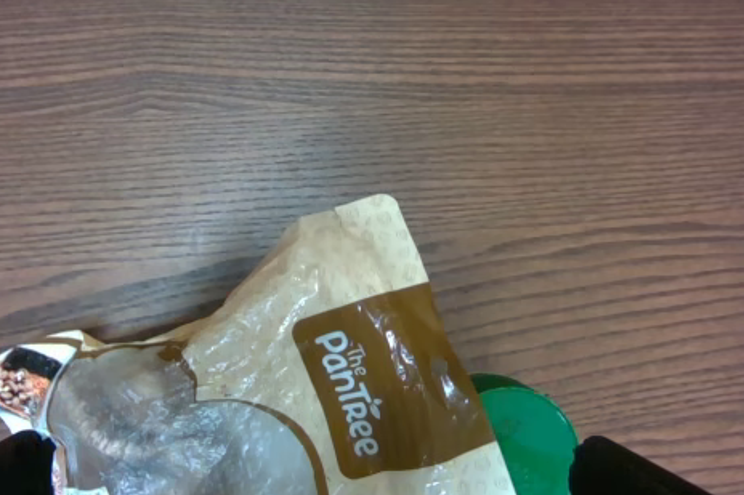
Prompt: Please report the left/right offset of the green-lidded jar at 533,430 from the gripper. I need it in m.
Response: For the green-lidded jar at 533,430: 0.084 m right.

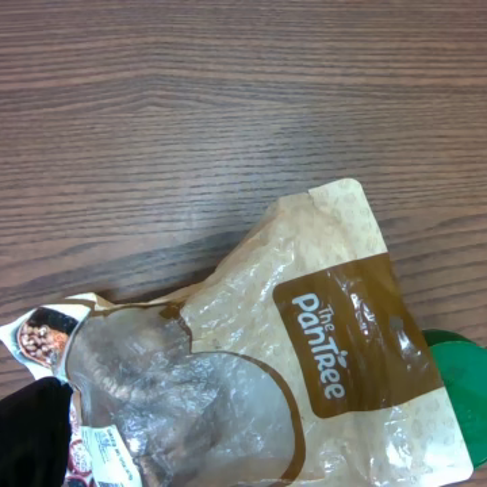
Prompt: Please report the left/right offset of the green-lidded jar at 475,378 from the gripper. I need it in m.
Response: For the green-lidded jar at 475,378: 0.084 m right.

